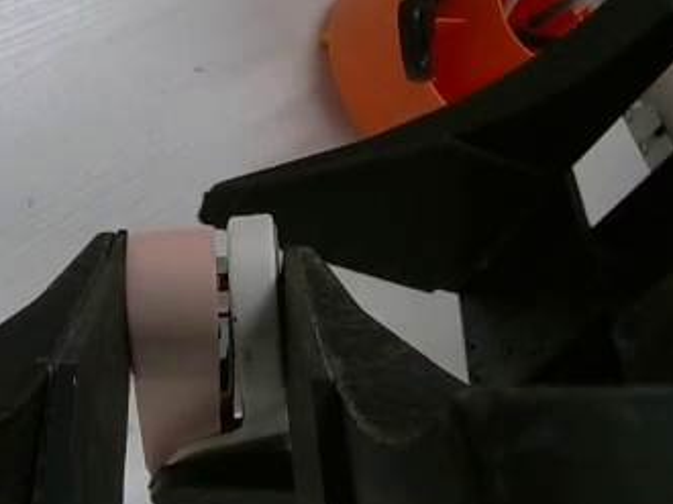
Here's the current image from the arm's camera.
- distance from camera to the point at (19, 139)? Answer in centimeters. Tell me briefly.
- Measured from the camera, the point at (19, 139) is 38.1 cm away.
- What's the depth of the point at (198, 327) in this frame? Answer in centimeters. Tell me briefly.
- In this image, the depth of the point at (198, 327) is roughly 12.0 cm.
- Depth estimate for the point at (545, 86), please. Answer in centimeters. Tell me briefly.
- Along the camera's viewing axis, the point at (545, 86) is 18.4 cm out.
